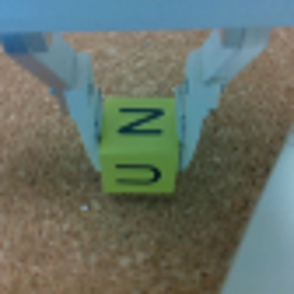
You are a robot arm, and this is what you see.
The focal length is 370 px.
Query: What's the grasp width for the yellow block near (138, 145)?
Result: 3.5 cm.
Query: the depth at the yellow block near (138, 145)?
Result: 17.4 cm.
